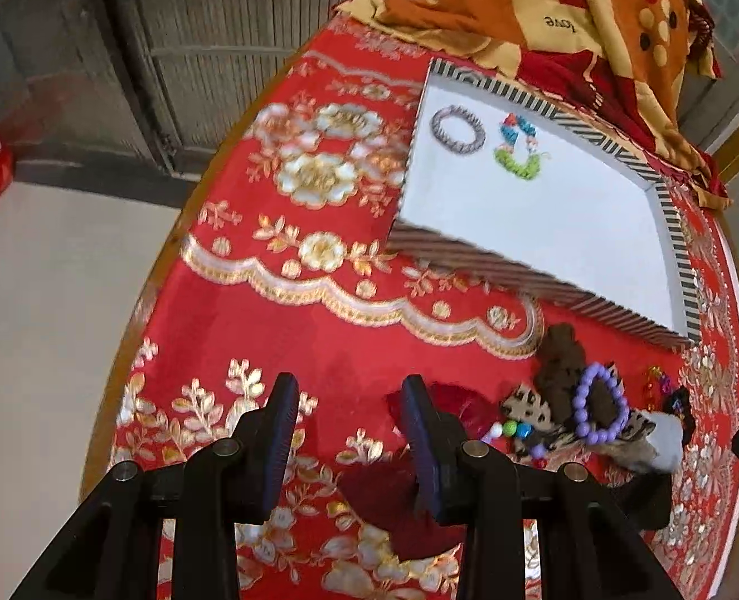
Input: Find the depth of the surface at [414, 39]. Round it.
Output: About 36 cm from the camera.
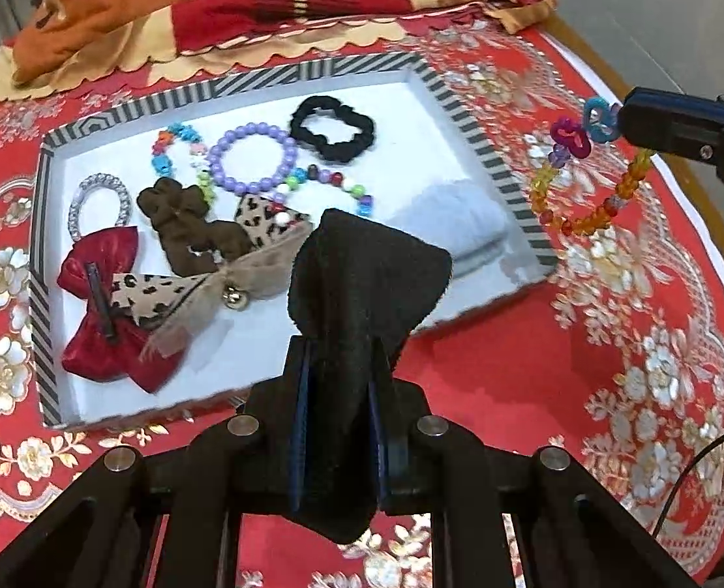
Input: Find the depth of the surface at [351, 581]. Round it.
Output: About 19 cm from the camera.
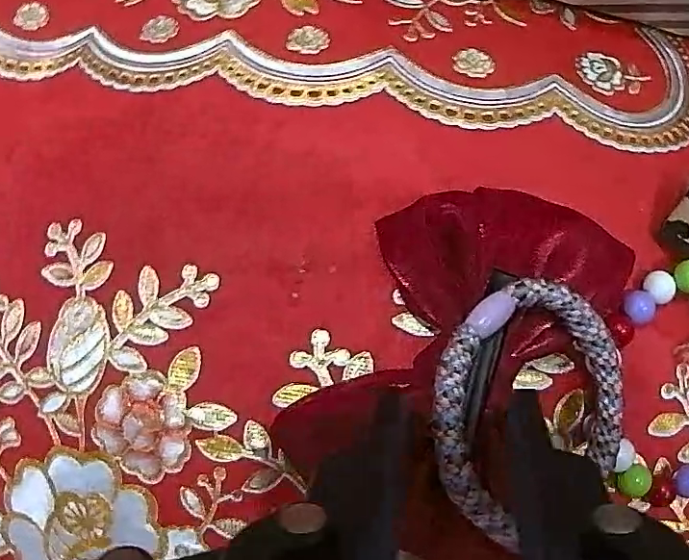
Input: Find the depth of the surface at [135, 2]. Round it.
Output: About 18 cm from the camera.
